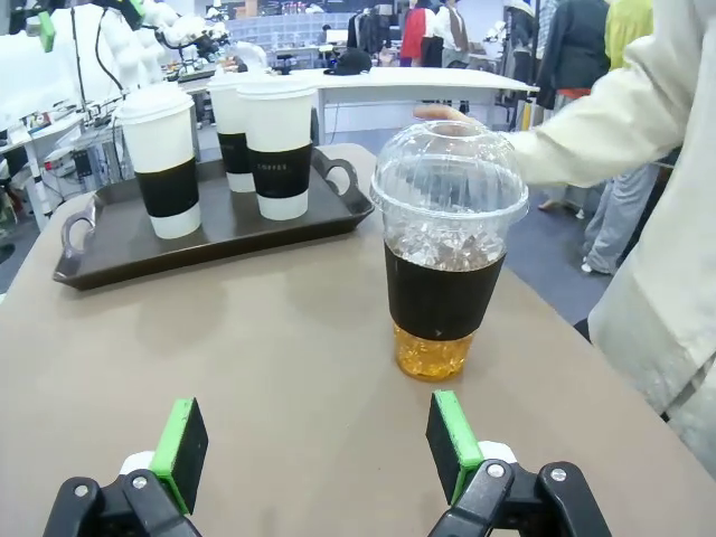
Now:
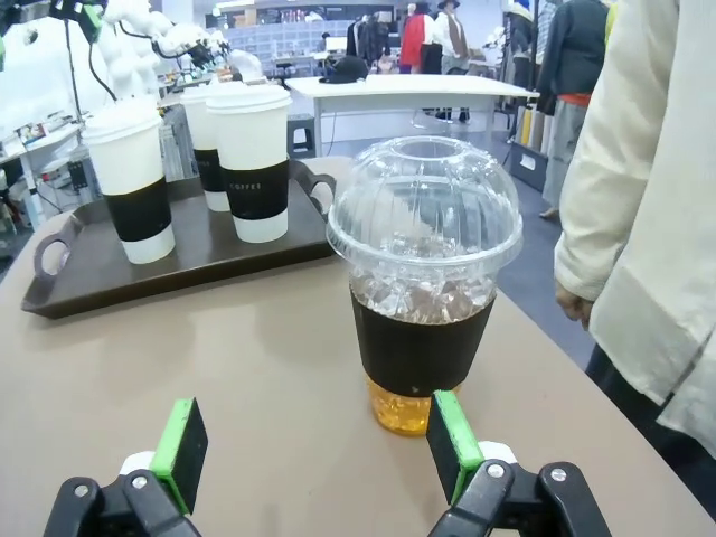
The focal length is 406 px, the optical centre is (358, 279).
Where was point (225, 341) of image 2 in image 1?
[256, 306]
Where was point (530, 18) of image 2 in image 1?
[532, 13]
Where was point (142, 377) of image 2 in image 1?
[179, 338]
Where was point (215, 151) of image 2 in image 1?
[242, 135]
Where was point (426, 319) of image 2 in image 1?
[451, 268]
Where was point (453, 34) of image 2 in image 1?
[454, 27]
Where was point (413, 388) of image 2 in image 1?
[437, 332]
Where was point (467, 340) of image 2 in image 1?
[481, 291]
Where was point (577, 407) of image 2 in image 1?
[575, 363]
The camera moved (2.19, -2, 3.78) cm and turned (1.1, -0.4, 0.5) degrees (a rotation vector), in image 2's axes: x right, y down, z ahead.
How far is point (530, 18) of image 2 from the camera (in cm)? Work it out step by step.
Match in image 1: (532, 13)
Lens distortion: too large to triangulate
Estimated depth ≈ 313.4 cm
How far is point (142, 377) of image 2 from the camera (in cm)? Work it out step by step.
Match in image 1: (179, 338)
Lens distortion: too large to triangulate
Estimated depth ≈ 29.1 cm
